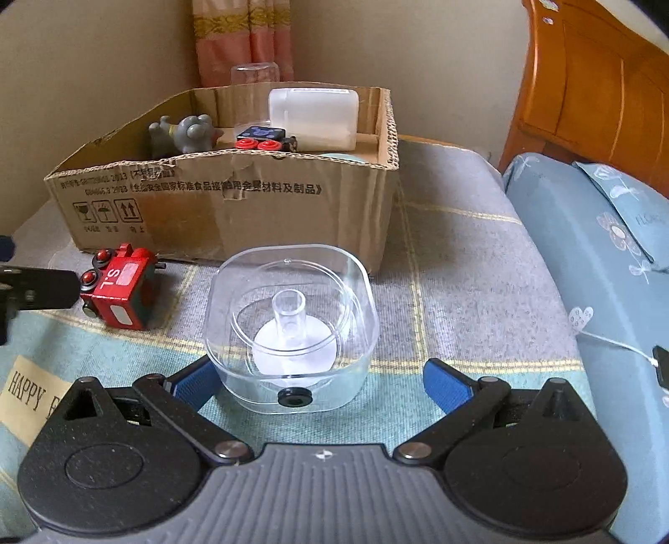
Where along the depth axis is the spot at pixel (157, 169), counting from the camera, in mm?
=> The range from the camera to the spot at pixel (157, 169) is 146 mm.
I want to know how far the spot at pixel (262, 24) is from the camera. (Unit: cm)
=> In this image, the depth of the spot at pixel (262, 24) is roughly 50 cm.
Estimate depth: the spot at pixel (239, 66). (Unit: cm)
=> The distance from the camera to the spot at pixel (239, 66) is 26 cm.
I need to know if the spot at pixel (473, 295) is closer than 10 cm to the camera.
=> no
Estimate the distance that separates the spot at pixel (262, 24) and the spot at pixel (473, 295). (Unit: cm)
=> The estimated distance from the spot at pixel (473, 295) to the spot at pixel (262, 24) is 71 cm.
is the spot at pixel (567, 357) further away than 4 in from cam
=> yes
